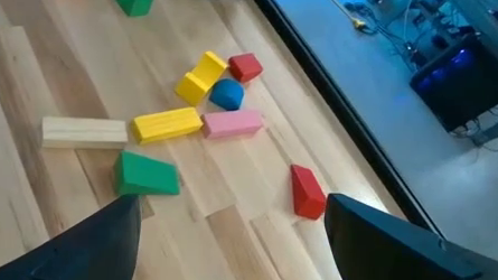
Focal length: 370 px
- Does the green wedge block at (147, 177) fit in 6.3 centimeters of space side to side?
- yes
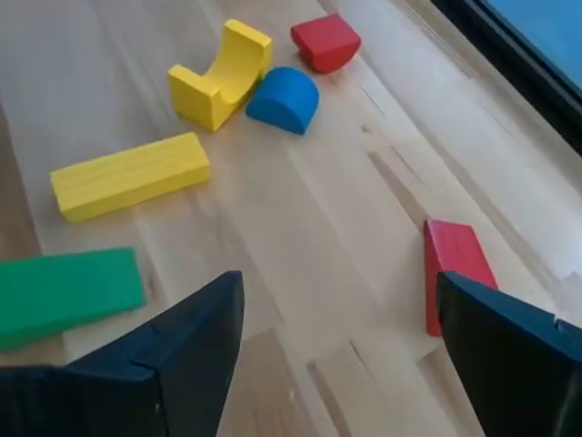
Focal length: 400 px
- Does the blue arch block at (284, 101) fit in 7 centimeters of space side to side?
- yes
